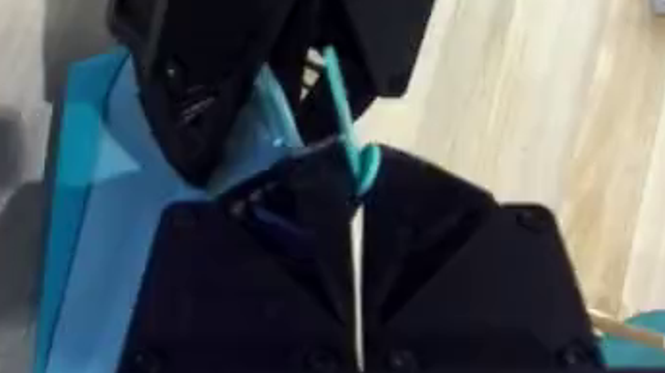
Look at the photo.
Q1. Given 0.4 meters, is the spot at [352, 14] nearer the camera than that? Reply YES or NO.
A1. YES

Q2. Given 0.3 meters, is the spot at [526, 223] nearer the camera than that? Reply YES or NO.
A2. YES

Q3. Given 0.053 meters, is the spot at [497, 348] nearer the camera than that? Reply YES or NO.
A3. NO

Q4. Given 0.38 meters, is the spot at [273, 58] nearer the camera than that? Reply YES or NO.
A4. YES

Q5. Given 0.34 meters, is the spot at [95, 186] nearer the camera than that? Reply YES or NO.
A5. YES

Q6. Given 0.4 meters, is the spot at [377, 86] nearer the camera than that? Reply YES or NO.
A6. YES

